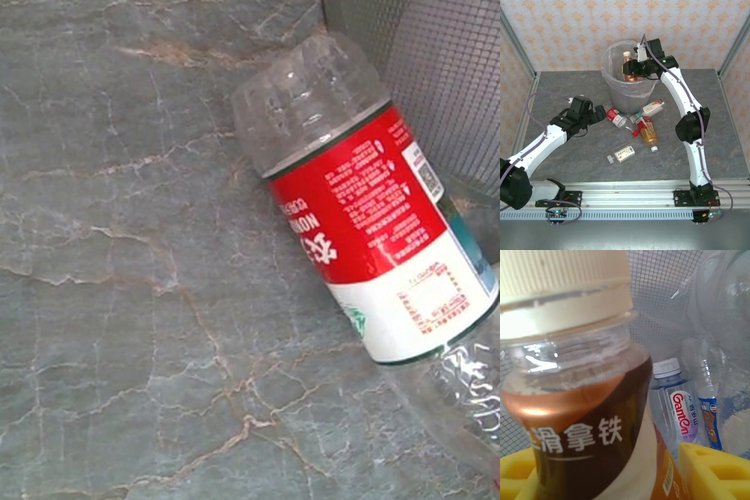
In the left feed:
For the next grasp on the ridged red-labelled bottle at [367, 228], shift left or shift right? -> right
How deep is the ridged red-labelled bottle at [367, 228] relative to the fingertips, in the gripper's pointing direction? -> around 0.125 metres
